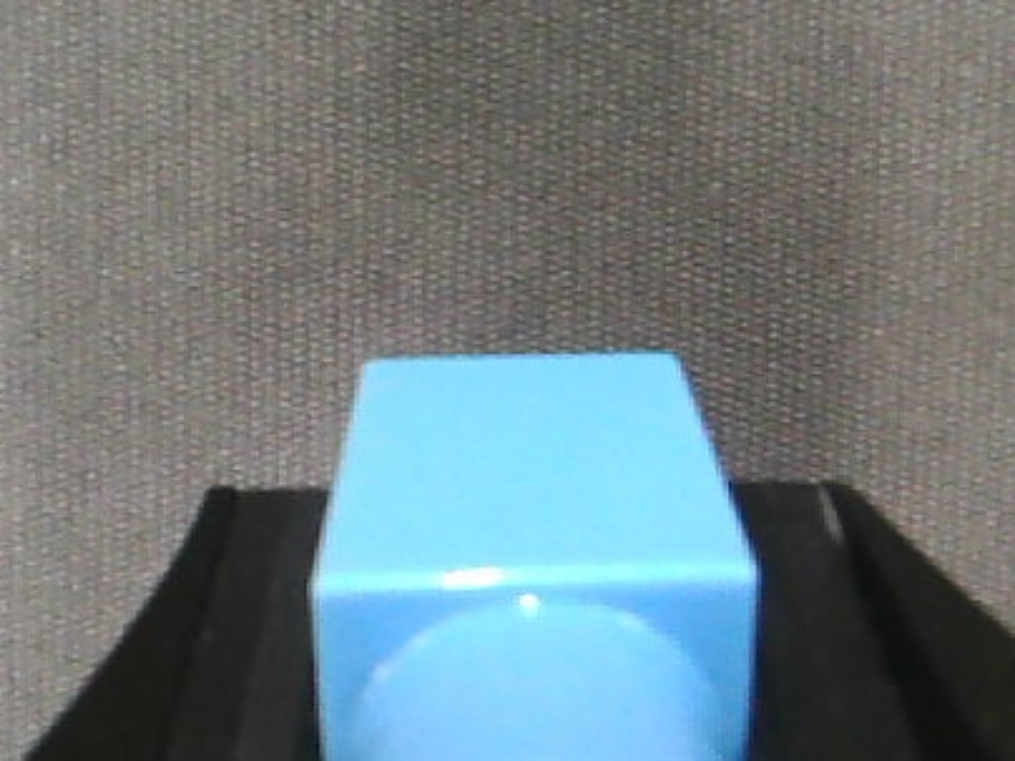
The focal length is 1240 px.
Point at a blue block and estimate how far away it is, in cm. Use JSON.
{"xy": [538, 578], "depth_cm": 8.2}
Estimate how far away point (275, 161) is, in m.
0.198
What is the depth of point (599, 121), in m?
0.196
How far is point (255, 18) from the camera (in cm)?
19.6
